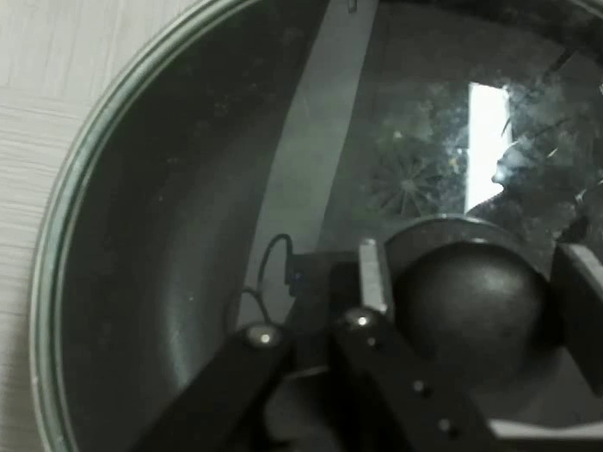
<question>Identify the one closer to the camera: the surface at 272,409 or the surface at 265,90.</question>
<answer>surface at 272,409</answer>
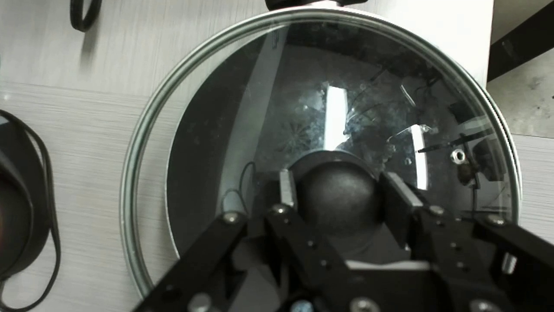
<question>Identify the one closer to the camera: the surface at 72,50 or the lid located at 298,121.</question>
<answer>lid located at 298,121</answer>
